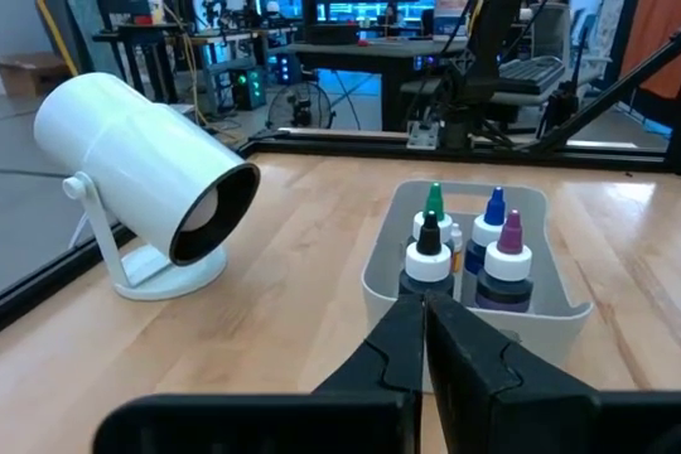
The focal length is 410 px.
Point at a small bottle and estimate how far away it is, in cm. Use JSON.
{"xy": [502, 283], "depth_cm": 25.3}
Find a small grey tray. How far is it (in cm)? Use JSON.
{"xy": [545, 328], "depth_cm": 23.4}
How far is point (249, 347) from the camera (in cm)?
31.9
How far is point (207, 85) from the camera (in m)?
3.93
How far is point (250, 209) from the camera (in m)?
0.54
